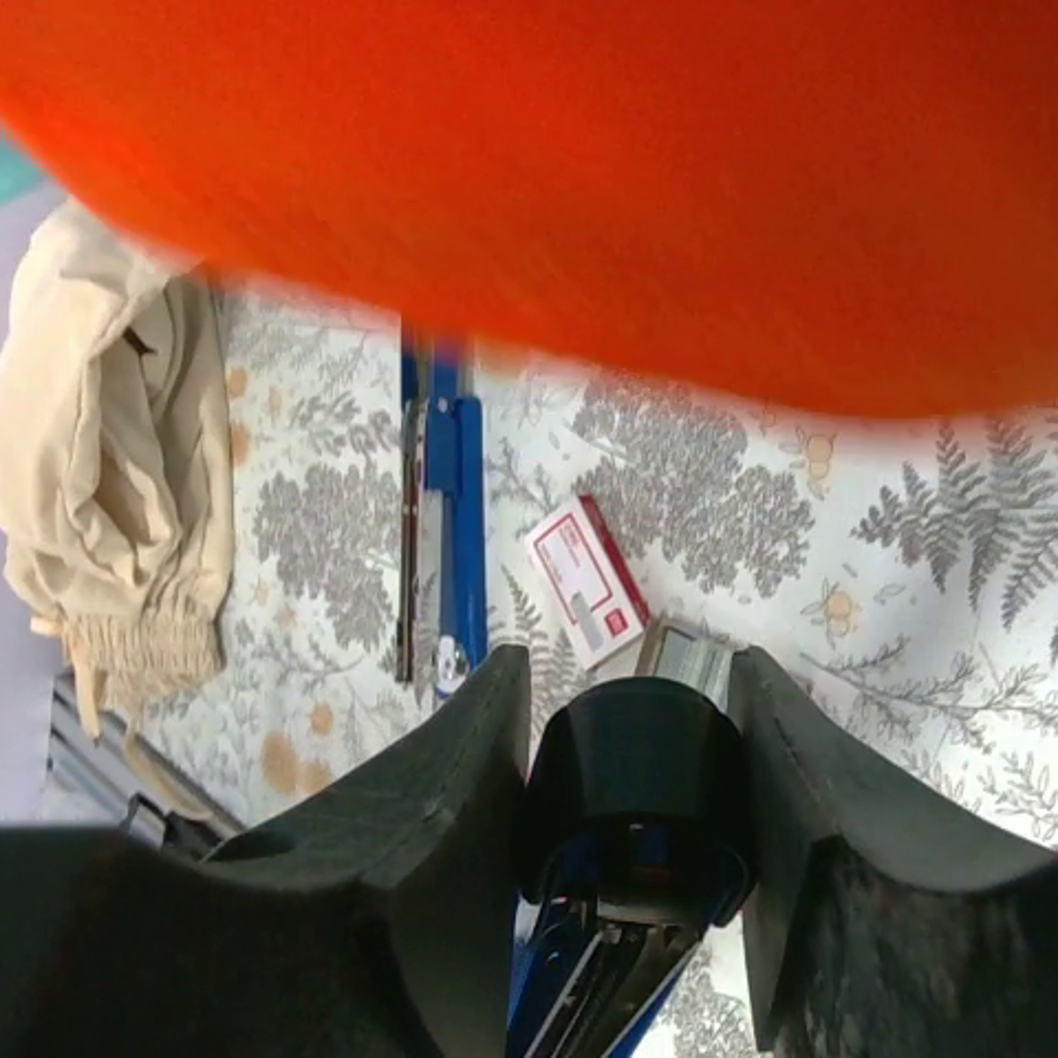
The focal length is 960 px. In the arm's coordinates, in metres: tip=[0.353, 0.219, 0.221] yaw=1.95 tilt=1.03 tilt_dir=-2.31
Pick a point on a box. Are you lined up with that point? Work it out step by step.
Box: at (600, 611)
Spot straight below the gripper: (1019, 594)
Error right in the image ≈ -0.172 m
Error up in the image ≈ -0.011 m
Image right, in the arm's axes = (cos(yaw), sin(yaw)) = (cos(1.95), sin(1.95)) = (-0.370, 0.929)
Image up, in the arm's axes = (-sin(yaw), cos(yaw)) = (-0.929, -0.370)
Move = error right × image right + error up × image up = -0.172 × (-0.370, 0.929) + (-0.011) × (-0.929, -0.370) = (0.074, -0.156) m
Goal = tip + move = (0.353, 0.219) + (0.074, -0.156) = (0.427, 0.063) m
Length of the move = √(0.074² + (-0.156)²) = 0.173 m
Lined up (within 0.02 m)? 0.173 ≥ 0.02, so no
